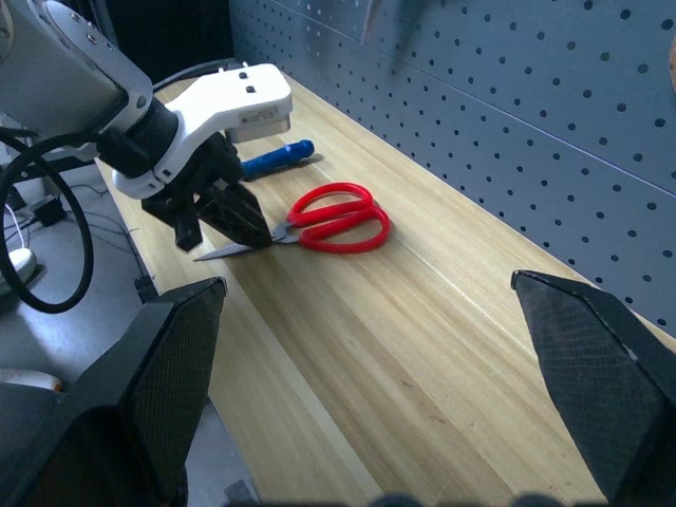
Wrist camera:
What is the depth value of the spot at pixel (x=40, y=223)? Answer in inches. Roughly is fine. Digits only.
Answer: 55
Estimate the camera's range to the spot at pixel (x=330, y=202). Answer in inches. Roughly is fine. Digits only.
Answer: 16
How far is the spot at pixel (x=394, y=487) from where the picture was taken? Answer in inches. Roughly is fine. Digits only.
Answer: 9
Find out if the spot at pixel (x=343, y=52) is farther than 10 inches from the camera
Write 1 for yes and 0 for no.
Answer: 1
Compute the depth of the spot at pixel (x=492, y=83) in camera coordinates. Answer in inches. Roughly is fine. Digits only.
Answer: 13
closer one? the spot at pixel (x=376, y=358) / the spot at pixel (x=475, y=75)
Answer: spot at pixel (x=376, y=358)
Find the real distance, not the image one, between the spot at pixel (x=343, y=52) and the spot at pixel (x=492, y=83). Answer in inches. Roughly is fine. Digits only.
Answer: 8
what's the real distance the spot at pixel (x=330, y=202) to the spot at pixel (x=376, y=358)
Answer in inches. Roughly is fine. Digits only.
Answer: 7
